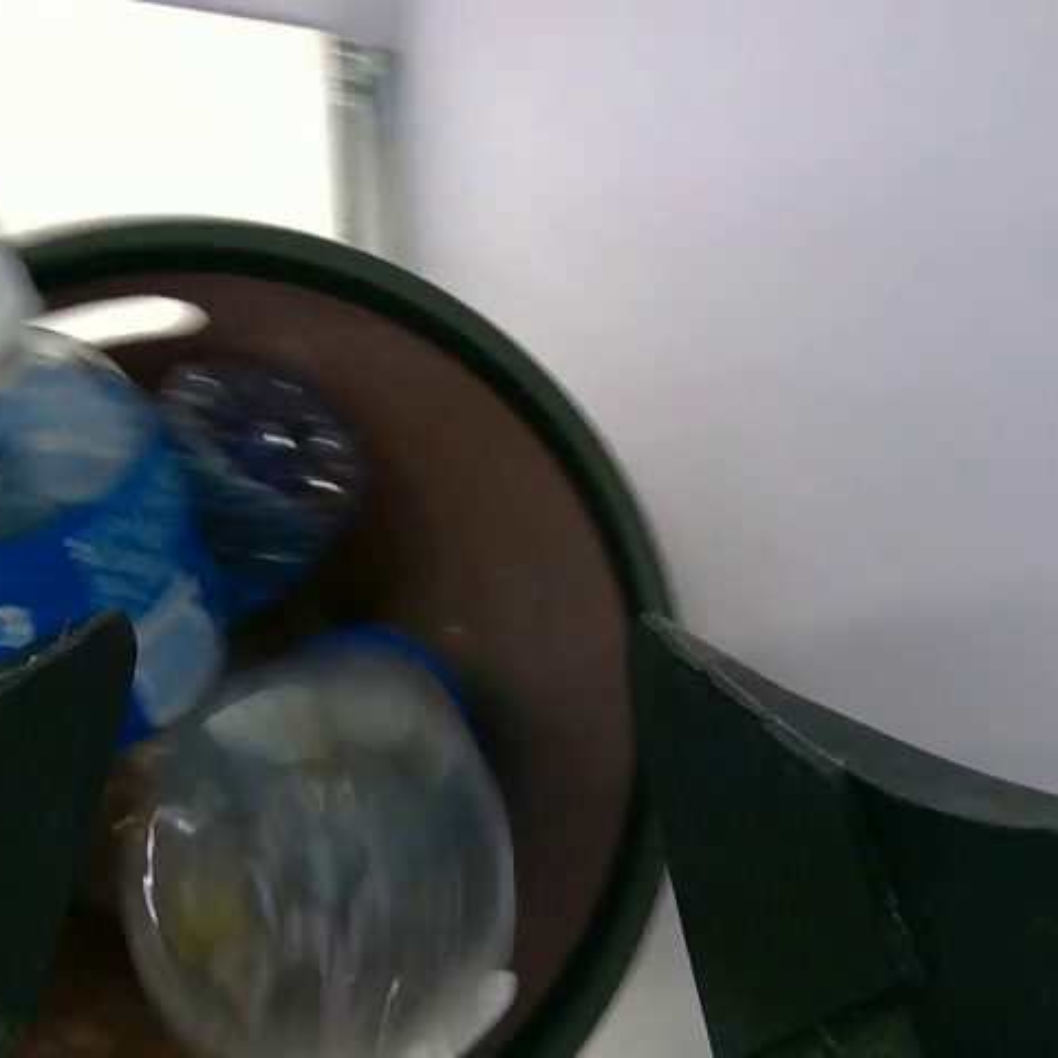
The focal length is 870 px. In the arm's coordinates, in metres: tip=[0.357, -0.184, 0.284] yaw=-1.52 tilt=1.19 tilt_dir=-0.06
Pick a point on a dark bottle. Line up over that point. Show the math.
Dark bottle: pixel (263, 459)
Going straight down, the gripper lands at: (235, 734)
Offset right in the image ~ -0.015 m (measured parallel to the ground, though from here the point appears right of the landing spot)
Offset up in the image ~ 0.055 m
Image right, in the arm's axes = (cos(yaw), sin(yaw)) = (cos(-1.52), sin(-1.52)) = (0.051, -0.999)
Image up, in the arm's axes = (-sin(yaw), cos(yaw)) = (0.999, 0.051)
Move = offset right * image right + offset up * image up = -0.015 * (0.051, -0.999) + 0.055 * (0.999, 0.051) = (0.054, 0.018) m
Goal = tip + move = (0.357, -0.184) + (0.054, 0.018) = (0.411, -0.166) m
Length of the move = sqrt(0.054**2 + 0.018**2) = 0.057 m
Lined up already (within 0.02 m)? 0.057 >= 0.02, so no
